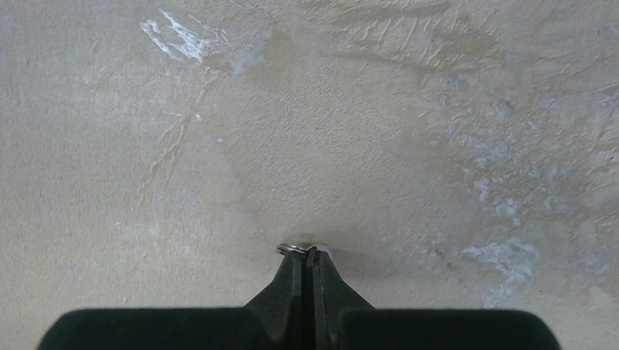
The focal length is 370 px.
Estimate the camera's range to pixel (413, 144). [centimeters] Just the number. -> 14.6
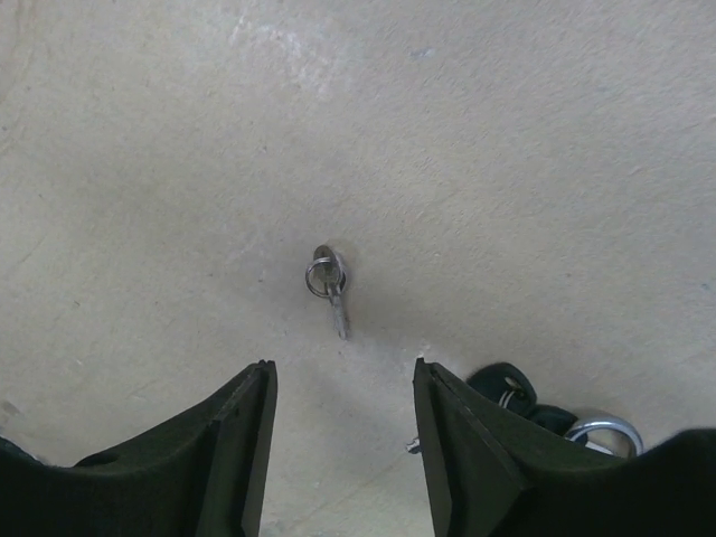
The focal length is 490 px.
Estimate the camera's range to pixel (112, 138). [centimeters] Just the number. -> 17.9
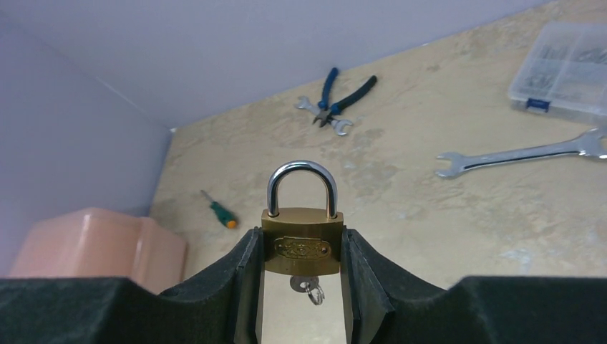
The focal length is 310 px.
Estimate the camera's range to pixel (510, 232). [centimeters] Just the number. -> 40.0
